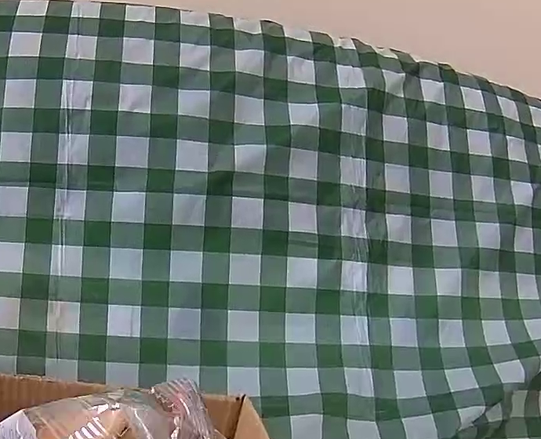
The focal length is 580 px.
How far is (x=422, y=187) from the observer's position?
68.6cm

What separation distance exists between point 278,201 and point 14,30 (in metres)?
0.342

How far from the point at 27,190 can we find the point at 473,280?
513mm

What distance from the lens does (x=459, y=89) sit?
72.7cm

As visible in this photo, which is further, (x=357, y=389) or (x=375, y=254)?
(x=375, y=254)

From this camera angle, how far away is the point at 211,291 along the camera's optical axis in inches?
23.77

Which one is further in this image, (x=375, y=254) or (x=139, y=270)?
(x=375, y=254)

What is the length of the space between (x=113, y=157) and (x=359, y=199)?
0.891ft

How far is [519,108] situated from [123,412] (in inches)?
30.52

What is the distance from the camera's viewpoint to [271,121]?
639 millimetres

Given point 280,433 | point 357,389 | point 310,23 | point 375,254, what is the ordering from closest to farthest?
point 280,433 → point 357,389 → point 375,254 → point 310,23

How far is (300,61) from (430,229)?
9.50 inches

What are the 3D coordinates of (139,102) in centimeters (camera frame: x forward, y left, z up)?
(60.0, 13.2, 12.5)

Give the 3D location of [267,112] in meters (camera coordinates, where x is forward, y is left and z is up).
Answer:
(0.641, 0.000, 0.117)

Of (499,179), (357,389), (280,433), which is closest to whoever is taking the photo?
(280,433)

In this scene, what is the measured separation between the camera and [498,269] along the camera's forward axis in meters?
0.687

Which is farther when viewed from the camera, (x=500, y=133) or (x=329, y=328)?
(x=500, y=133)

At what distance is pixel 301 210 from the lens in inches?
25.03

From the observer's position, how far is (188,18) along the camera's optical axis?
2.120 feet

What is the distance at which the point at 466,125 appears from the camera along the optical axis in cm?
71.7

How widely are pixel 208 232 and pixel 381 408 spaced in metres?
0.255

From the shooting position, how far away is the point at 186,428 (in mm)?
108

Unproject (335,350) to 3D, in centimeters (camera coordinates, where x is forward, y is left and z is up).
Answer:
(61.1, -7.2, -13.5)
